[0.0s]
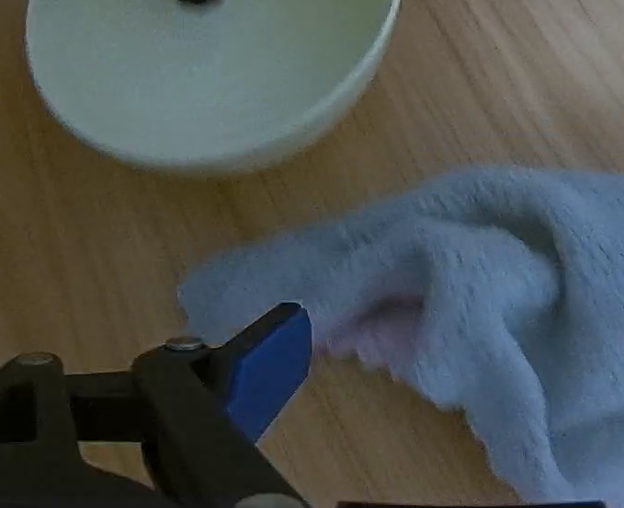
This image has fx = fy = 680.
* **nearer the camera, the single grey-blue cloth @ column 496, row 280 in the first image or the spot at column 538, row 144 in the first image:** the single grey-blue cloth @ column 496, row 280 in the first image
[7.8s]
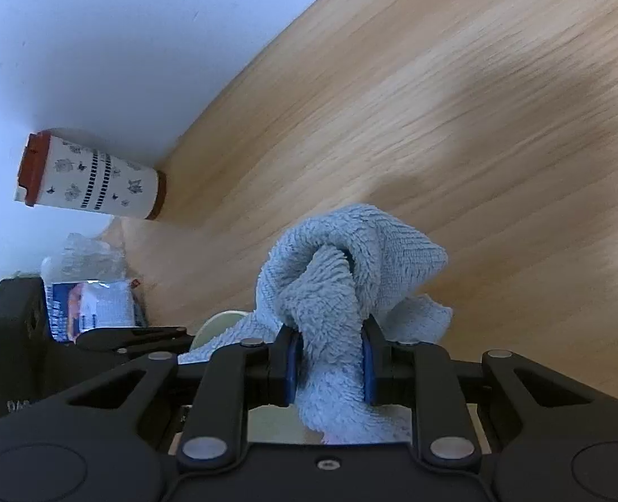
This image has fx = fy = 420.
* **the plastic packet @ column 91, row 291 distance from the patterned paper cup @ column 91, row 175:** 0.149 m
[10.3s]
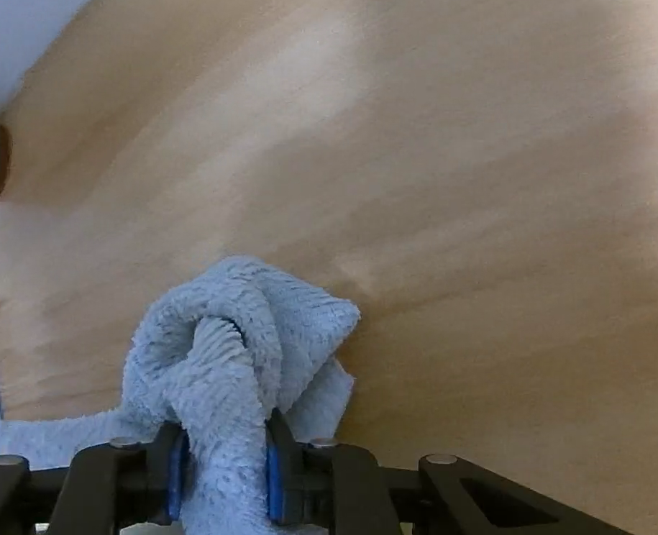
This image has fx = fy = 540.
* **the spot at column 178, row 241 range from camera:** 0.236 m
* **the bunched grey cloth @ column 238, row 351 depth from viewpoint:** 0.119 m
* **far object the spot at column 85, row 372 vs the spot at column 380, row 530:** the spot at column 85, row 372
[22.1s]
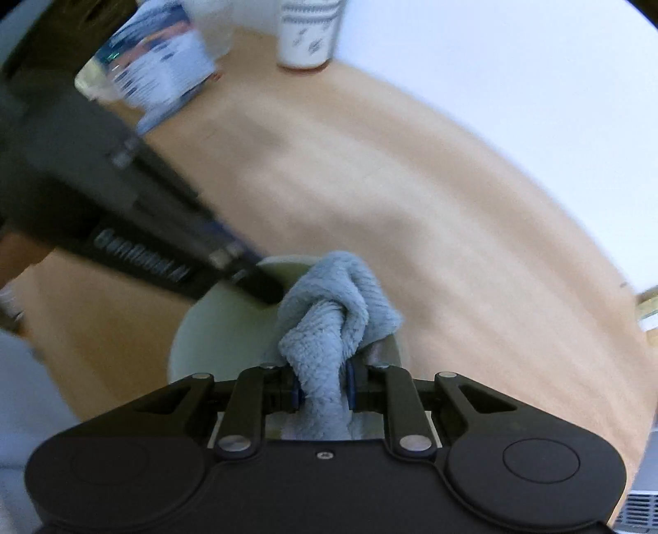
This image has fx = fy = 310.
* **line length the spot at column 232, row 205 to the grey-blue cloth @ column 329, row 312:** 0.153 m
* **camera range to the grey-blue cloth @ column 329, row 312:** 0.124 m
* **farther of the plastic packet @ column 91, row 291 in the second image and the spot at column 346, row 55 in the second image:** the plastic packet @ column 91, row 291 in the second image
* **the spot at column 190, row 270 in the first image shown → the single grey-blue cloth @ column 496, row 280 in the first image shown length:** 0.104 m
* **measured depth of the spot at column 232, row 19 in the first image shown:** 0.212 m
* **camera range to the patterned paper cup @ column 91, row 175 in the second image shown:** 0.412 m
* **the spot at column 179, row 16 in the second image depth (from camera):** 0.312 m
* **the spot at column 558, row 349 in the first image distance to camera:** 0.201 m
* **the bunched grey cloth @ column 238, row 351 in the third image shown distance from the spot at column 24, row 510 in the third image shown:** 0.061 m
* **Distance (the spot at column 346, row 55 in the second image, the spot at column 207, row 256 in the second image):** 0.221 m
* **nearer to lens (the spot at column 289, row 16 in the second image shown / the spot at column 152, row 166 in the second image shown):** the spot at column 289, row 16 in the second image shown
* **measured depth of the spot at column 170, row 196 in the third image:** 0.240 m
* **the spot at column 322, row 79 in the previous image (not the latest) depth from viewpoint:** 0.194 m
